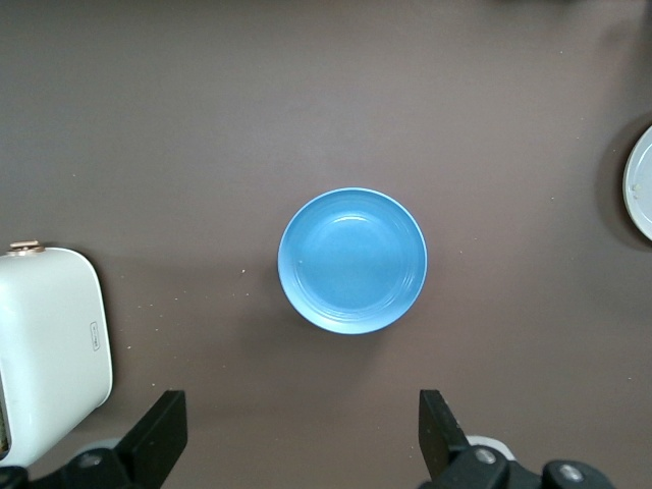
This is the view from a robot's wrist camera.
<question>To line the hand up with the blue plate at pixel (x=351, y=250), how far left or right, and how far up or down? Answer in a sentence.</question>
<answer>In its own frame, the gripper should go toward the blue plate at pixel (x=351, y=250) by 1.6 inches right and 1.1 inches up.</answer>
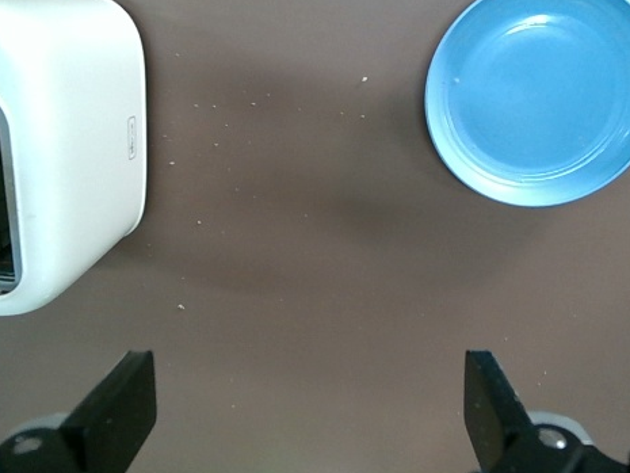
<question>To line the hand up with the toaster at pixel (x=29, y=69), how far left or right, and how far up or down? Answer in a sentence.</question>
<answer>In its own frame, the gripper should go toward the toaster at pixel (x=29, y=69) by 7.2 inches left and 4.1 inches up.</answer>
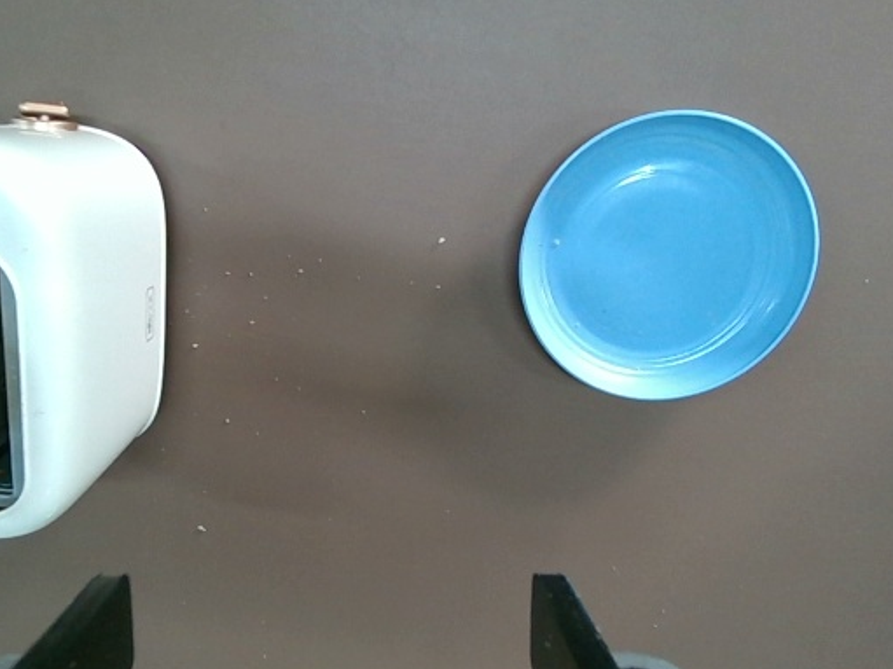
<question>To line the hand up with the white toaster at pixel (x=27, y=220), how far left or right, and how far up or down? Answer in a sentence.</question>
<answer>In its own frame, the gripper should go toward the white toaster at pixel (x=27, y=220) by 6.2 inches left and 4.0 inches up.</answer>
